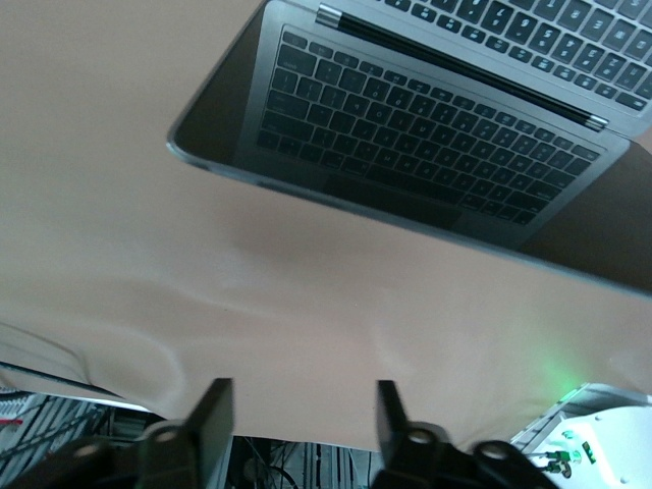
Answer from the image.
Relative to the laptop, is steering to the right a move toward or away from it?
Toward.
Would turning the camera to the right make the laptop drift toward the edge of the frame?
No.
